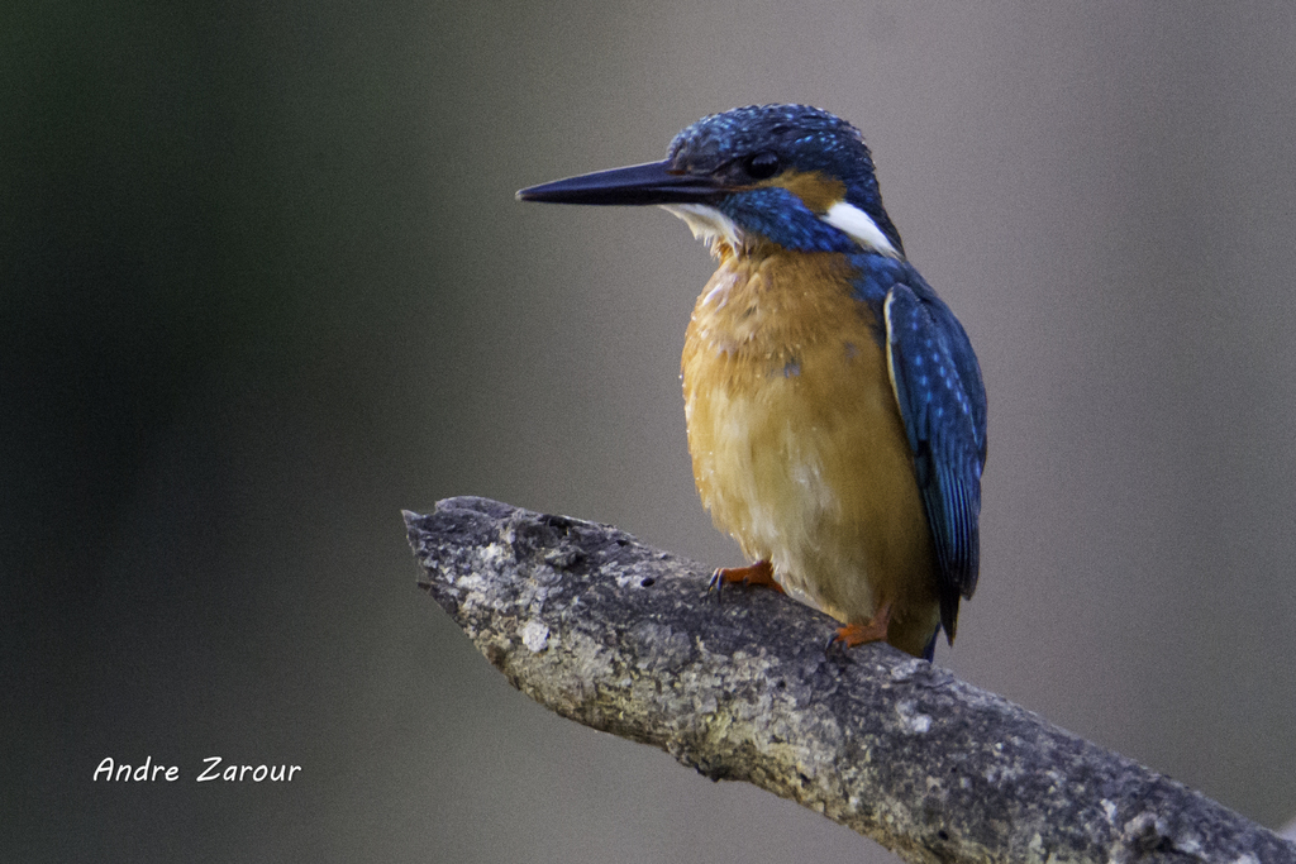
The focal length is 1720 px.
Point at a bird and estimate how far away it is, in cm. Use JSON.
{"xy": [816, 373], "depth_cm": 32.3}
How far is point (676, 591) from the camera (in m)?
0.32
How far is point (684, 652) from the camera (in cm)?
31.1
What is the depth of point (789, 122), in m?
0.34
